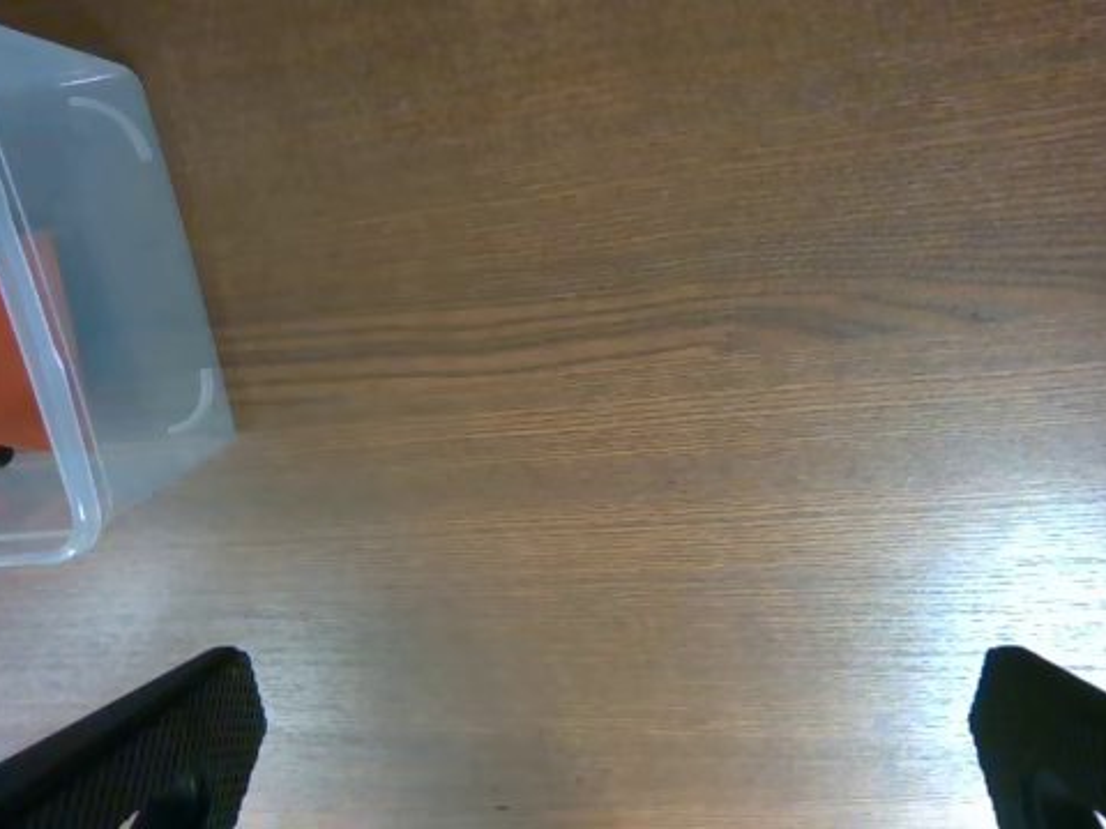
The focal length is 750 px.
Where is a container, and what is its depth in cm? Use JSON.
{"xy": [21, 169], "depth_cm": 23.7}
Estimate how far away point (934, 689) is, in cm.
32.6
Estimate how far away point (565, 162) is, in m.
0.289
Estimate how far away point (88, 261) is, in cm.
26.2
